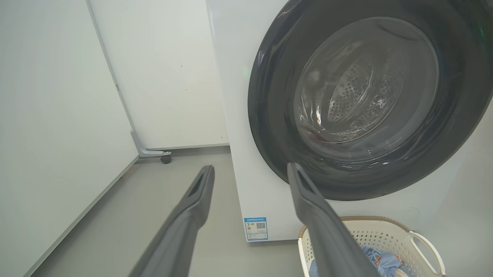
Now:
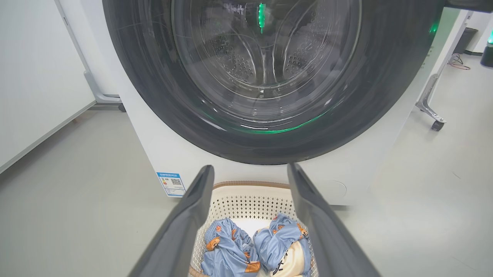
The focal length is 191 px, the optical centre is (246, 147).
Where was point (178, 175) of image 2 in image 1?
[264, 219]
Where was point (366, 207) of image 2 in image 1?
[432, 228]
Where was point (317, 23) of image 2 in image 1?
[397, 85]
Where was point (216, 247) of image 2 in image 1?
out of view
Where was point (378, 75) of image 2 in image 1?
[452, 119]
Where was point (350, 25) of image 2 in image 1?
[426, 86]
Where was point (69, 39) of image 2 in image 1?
[120, 101]
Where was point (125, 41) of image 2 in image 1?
[258, 112]
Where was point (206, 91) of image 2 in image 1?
[306, 143]
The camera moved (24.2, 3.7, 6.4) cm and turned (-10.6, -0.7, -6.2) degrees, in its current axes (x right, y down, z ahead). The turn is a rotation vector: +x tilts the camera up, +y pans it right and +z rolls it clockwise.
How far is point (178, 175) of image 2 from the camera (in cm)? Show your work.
In image 1: (264, 219)
Lens distortion: small
Corrected for the turn = (264, 219) rotated by (10.6, 0.7, 6.2) degrees = (260, 183)
Shift in x = 260 - 178 = 82 px
Pixels from centre = 260 - 246 = 14 px
Depth = (focal length * move right - pixels from centre * move ahead) / shift = (191 * 24.2 - 14 * 6.4) / 82 = (4622.2 - 89.6) / 82 = 4532.6 / 82 = 55.3 cm
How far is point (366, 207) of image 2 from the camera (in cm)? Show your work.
In image 1: (432, 228)
Lens distortion: too large to triangulate
Estimated depth ~ 60.3 cm
